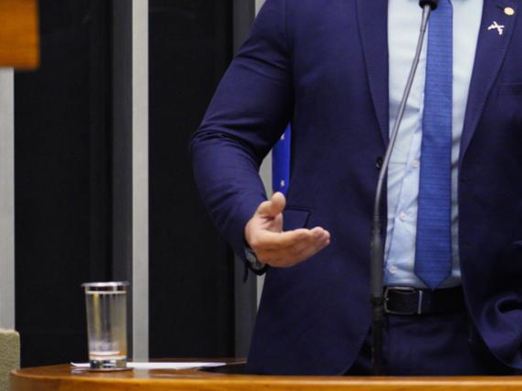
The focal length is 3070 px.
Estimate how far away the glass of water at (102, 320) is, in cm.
446.9
